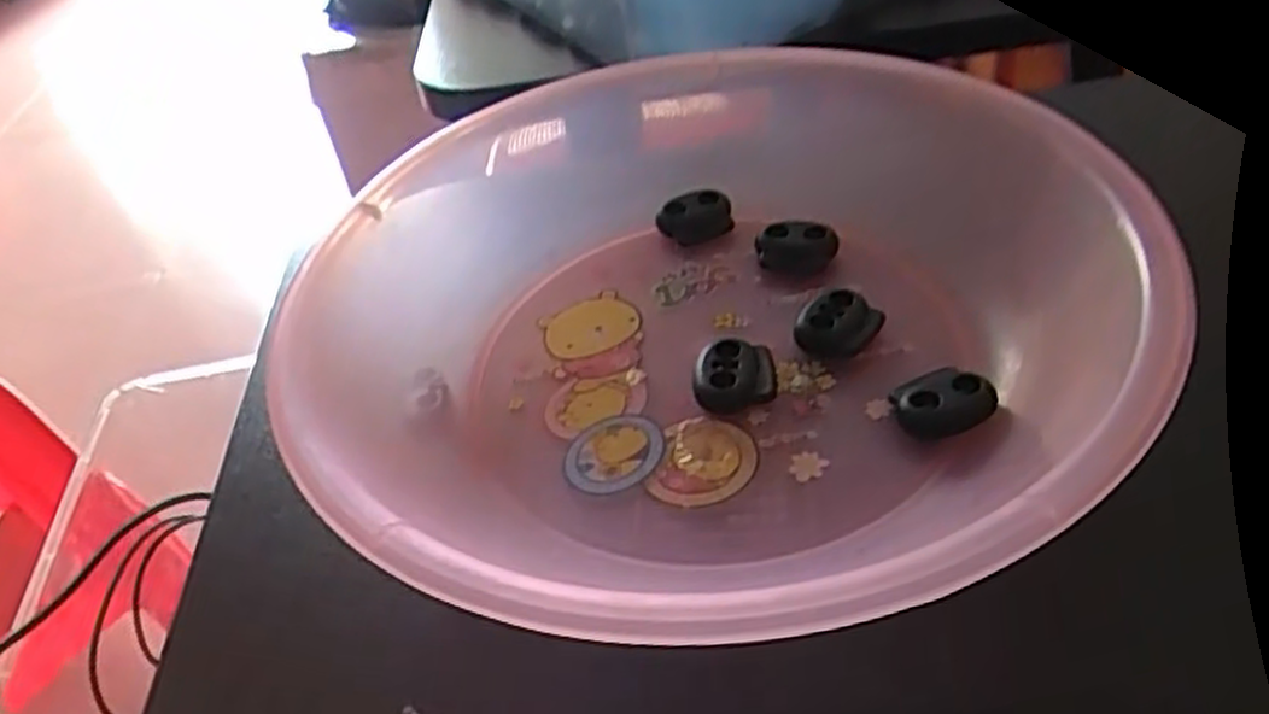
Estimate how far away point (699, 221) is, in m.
0.274
